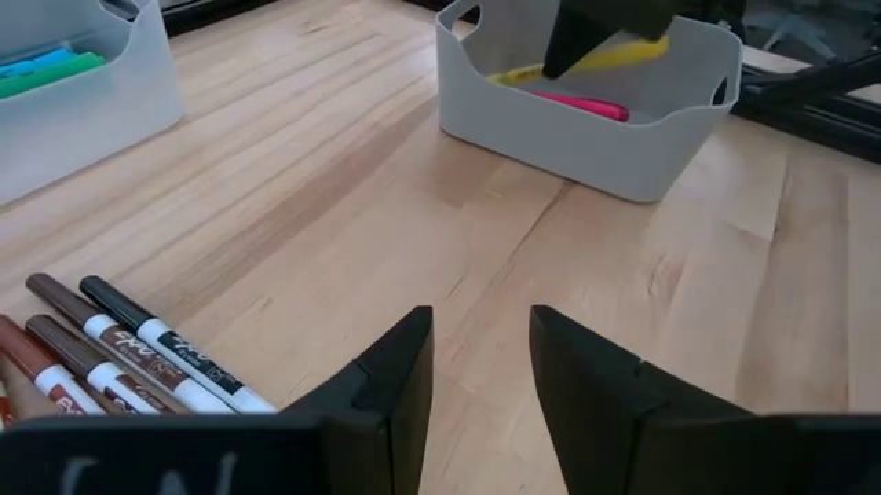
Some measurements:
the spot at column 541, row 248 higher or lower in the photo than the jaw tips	higher
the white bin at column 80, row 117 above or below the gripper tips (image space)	above
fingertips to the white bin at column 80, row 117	30.3 centimeters
